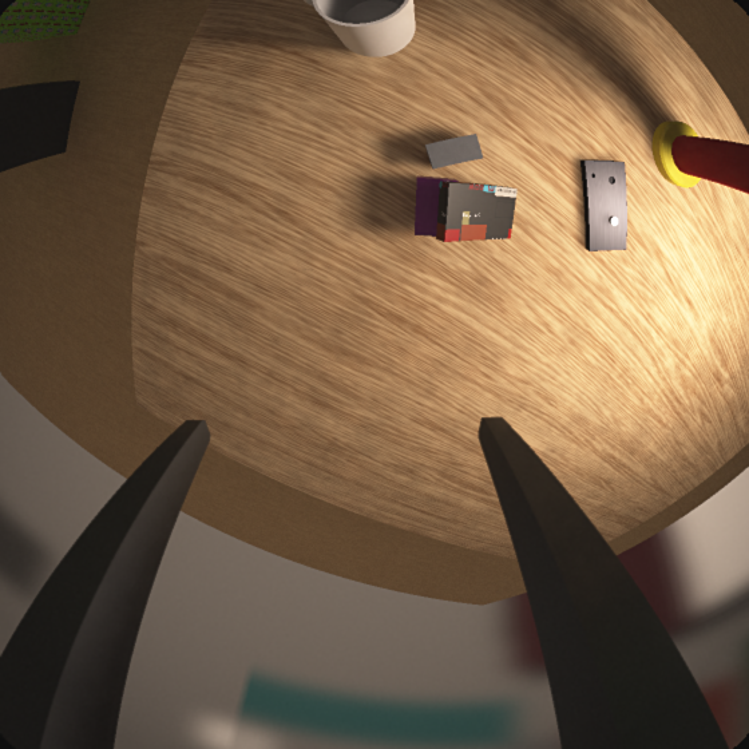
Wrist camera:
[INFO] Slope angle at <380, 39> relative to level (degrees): 90°
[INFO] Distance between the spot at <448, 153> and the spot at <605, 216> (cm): 20.8 centimetres
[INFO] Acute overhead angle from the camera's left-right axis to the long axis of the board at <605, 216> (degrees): 75°
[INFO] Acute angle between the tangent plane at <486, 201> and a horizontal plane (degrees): 34°
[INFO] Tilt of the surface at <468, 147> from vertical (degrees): 90°
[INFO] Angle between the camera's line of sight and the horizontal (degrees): 51°
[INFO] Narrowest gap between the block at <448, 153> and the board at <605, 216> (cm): 12.8 centimetres
